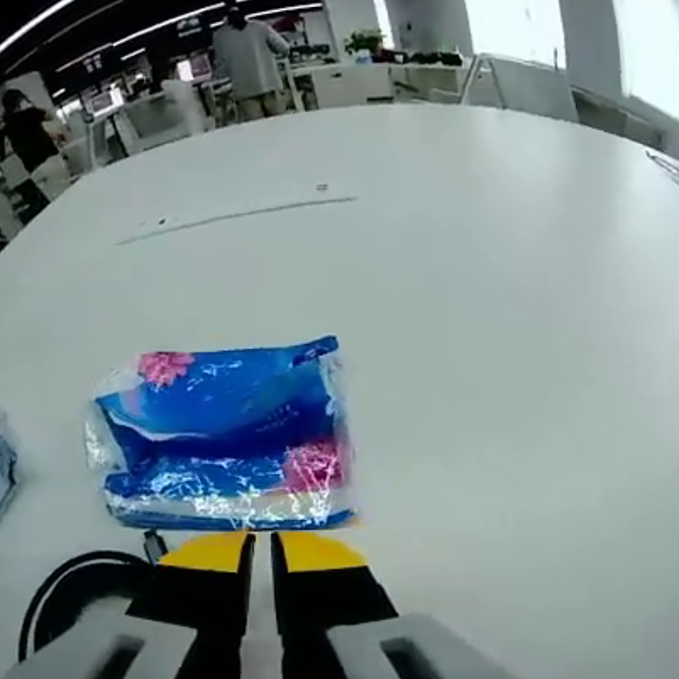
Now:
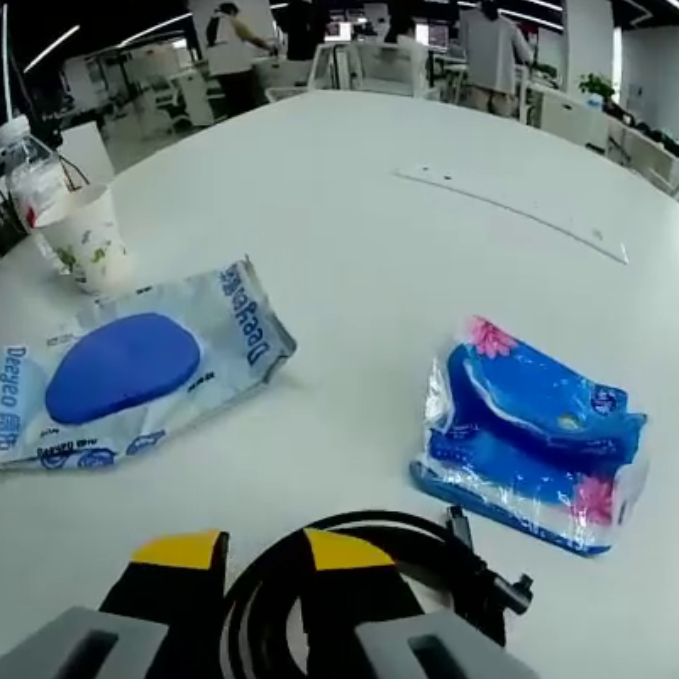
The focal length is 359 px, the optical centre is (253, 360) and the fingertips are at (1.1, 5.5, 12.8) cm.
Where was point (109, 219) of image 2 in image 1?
out of view
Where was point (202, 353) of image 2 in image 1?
out of view
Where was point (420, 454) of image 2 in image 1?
[107, 498]
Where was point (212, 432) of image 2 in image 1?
out of view
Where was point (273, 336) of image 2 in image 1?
[4, 449]
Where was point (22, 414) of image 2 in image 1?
out of view
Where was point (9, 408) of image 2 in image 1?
out of view
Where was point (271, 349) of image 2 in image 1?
[5, 460]
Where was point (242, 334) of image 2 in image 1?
out of view
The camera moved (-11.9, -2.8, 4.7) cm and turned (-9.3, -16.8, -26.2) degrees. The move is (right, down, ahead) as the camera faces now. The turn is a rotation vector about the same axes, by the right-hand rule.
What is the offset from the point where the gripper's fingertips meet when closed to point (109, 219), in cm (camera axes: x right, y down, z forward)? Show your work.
Same point in image 1: out of view, so can't triangulate
Depth by eye ≈ 26.0 cm
Right of the camera ≈ -11.8 cm
Down from the camera ≈ -11.6 cm
Offset = (right, down, depth) − fingertips = (-11.8, -11.6, 26.0) − (1.1, 5.5, 12.8) = (-12.9, -17.1, 13.2) cm
Between the fingers? no
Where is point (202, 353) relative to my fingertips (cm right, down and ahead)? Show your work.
Same point in image 1: out of view, so can't triangulate
Depth by eye ≈ 21.4 cm
Right of the camera = (x − centre x) × depth ÷ focal length = (202 − 253) × 21.4 ÷ 359 = -3.0 cm
Down from the camera = (y − centre y) × depth ÷ focal length = (353 − 360) × 21.4 ÷ 359 = -0.4 cm
Offset = (right, down, depth) − fingertips = (-3.0, -0.4, 21.4) − (1.1, 5.5, 12.8) = (-4.1, -5.9, 8.6) cm
Between the fingers? no
